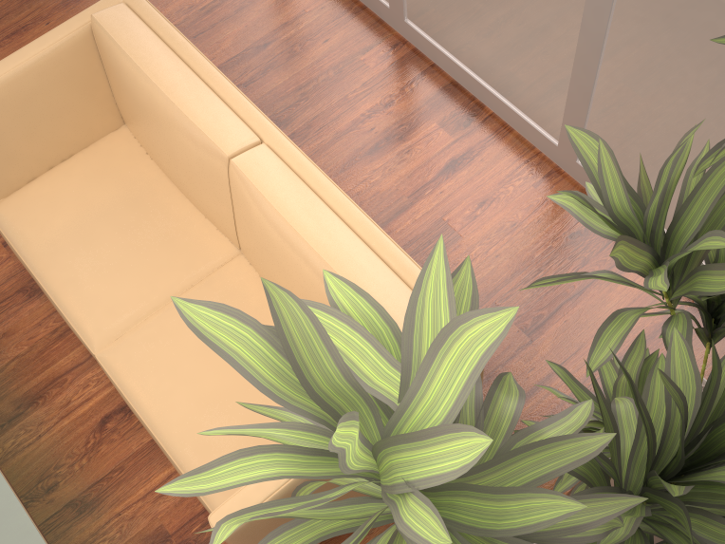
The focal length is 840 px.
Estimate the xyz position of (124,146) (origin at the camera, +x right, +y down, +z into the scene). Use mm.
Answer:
(-869, -456, 3127)

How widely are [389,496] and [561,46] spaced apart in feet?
7.50

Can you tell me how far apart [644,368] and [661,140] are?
96cm

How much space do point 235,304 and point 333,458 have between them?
168cm

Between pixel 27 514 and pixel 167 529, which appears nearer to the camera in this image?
pixel 27 514

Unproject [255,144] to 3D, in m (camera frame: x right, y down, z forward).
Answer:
(-0.32, -0.38, 2.56)

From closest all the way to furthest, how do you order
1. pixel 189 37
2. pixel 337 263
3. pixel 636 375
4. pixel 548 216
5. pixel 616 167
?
pixel 616 167
pixel 636 375
pixel 337 263
pixel 548 216
pixel 189 37

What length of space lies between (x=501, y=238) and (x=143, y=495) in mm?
1627

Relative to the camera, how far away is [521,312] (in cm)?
309

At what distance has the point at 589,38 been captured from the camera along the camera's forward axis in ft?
9.07

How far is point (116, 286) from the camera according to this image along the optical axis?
2.81 m

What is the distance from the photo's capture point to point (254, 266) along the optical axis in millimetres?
2770

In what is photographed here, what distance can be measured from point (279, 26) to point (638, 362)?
250 centimetres

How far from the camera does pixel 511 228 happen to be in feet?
10.7

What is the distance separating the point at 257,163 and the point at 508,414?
1391 millimetres

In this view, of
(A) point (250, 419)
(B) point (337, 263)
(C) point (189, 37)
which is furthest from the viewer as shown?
(C) point (189, 37)

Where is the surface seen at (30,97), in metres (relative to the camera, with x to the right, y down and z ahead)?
(-1.12, -0.59, 2.90)

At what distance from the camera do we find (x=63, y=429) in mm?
3021

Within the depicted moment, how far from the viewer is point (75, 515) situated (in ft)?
9.38

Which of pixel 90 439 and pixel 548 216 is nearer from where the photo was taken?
pixel 90 439

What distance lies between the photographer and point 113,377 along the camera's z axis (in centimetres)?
266

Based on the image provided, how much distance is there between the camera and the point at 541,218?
329cm

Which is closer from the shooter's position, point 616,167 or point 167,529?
point 616,167
